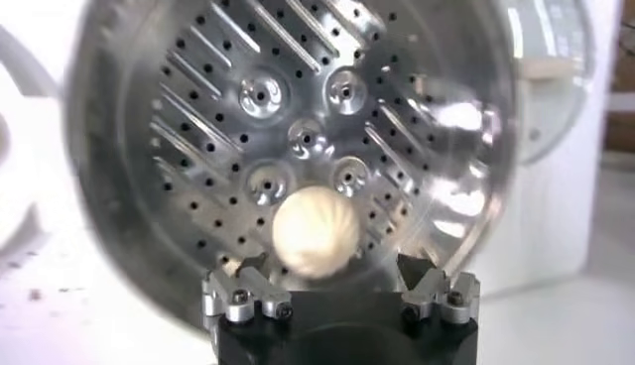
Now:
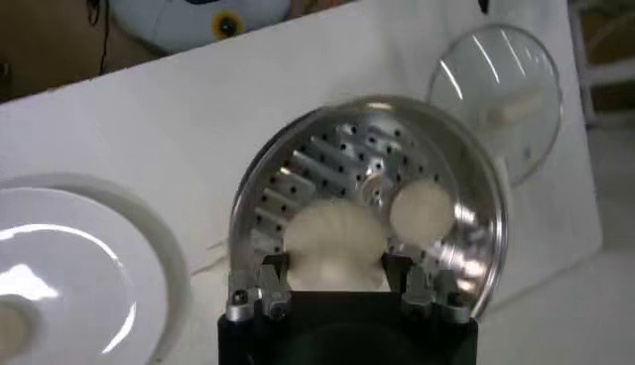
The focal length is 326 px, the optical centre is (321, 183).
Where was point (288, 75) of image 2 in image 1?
out of view
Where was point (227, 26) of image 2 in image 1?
out of view
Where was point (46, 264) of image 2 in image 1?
out of view
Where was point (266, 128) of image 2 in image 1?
hidden
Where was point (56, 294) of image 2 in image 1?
out of view
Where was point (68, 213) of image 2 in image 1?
out of view
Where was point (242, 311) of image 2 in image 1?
on the gripper
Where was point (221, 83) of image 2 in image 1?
out of view
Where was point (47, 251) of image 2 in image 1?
out of view
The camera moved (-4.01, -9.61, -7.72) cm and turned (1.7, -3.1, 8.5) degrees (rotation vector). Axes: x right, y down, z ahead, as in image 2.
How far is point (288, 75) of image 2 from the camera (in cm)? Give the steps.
Same point in image 1: out of view, so can't triangulate
Estimated depth: about 48.8 cm
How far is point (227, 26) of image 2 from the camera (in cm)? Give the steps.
Same point in image 1: out of view, so can't triangulate
Estimated depth: about 89.0 cm
